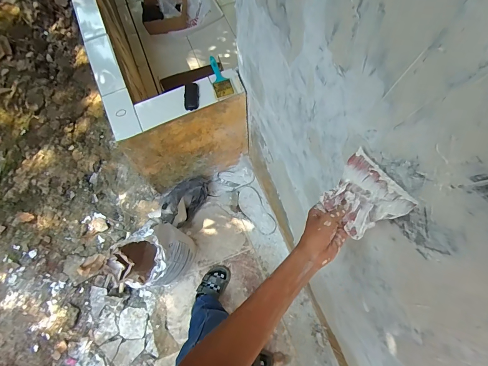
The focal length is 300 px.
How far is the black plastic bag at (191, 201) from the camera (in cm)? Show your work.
Opposite edges: (201, 175), (165, 222)
Physical size parallel to the image plane ~ 30.4 cm
Apparent size = sqrt((201 - 165)**2 + (222 - 175)**2) = 59 px
Depth = focal length * physical size / apparent size = 300 * 30.4 / 59 = 154.6 cm
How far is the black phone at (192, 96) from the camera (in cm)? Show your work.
Opposite edges: (191, 82), (191, 111)
Physical size parallel to the image plane ~ 10.7 cm
Apparent size = 111 - 82 = 29 px
Depth = focal length * physical size / apparent size = 300 * 10.7 / 29 = 110.7 cm
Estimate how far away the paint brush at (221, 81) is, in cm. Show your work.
Opposite edges: (212, 56), (225, 97)
Physical size parallel to the image plane ~ 16.4 cm
Apparent size = sqrt((225 - 212)**2 + (97 - 56)**2) = 43 px
Depth = focal length * physical size / apparent size = 300 * 16.4 / 43 = 114.4 cm
